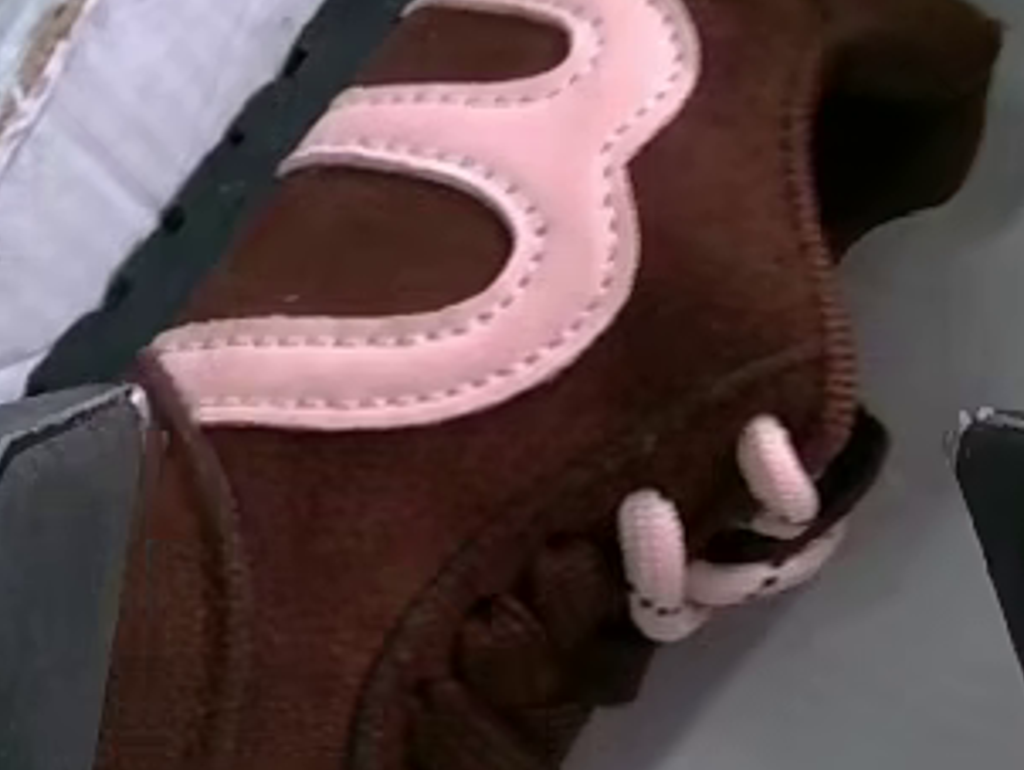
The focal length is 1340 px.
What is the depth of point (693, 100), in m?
0.144
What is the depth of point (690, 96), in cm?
14.4
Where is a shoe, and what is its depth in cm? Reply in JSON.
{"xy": [506, 385], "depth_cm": 13.2}
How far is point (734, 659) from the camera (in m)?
0.156
